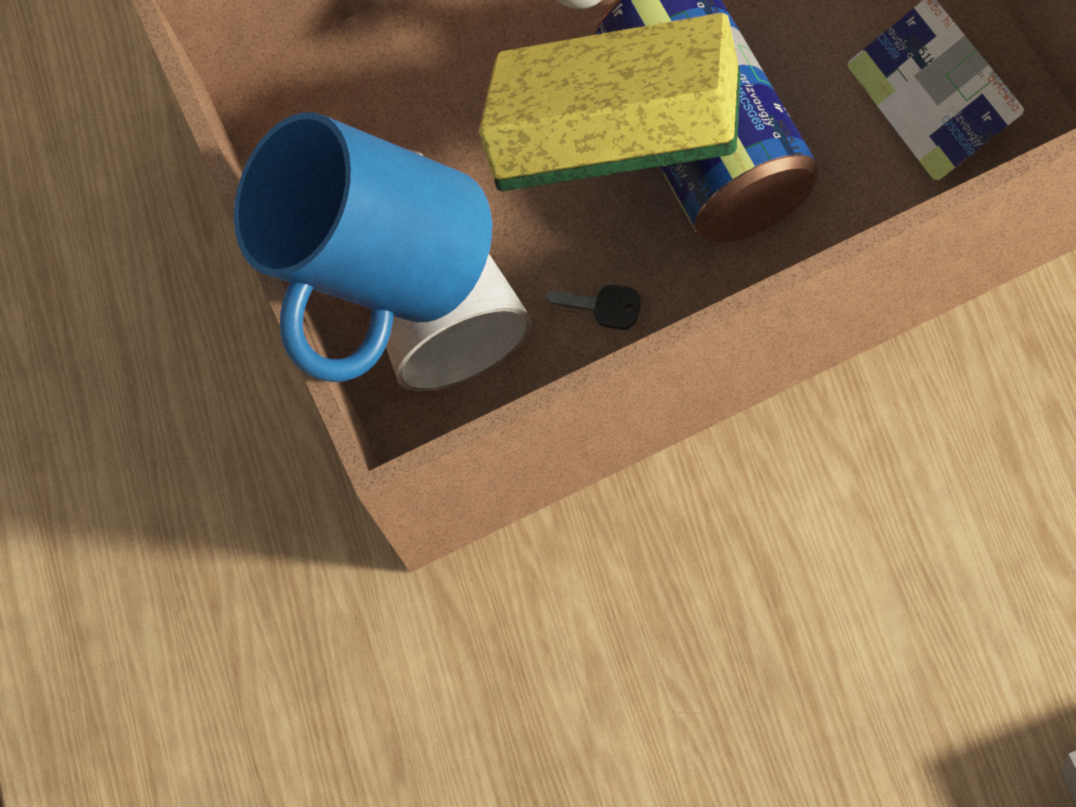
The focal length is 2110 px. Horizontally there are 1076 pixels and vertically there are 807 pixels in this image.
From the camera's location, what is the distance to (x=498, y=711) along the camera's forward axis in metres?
0.976

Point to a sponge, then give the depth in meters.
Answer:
(612,103), 0.938 meters

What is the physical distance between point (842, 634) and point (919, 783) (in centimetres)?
7.6

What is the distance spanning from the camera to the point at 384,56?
3.608ft

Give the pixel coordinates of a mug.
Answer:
(376, 241)

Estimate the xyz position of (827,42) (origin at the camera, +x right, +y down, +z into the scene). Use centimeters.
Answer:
(14.7, -18.3, 106.9)

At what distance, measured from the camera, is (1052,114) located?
3.410 feet

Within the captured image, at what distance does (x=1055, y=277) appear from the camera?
1.013 metres

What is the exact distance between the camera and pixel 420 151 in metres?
1.078

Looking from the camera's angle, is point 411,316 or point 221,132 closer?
point 411,316

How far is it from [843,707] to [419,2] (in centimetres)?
43.1

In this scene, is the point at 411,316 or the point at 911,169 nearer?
the point at 411,316

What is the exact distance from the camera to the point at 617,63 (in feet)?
3.168

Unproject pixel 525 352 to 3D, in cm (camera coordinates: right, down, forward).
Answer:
(-0.6, -2.5, 103.2)

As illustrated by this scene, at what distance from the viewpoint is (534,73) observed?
0.977m

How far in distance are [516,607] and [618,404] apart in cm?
12.2

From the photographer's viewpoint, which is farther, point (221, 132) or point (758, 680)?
point (221, 132)

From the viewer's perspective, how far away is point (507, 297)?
985 mm

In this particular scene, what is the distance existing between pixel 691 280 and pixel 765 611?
0.170 metres
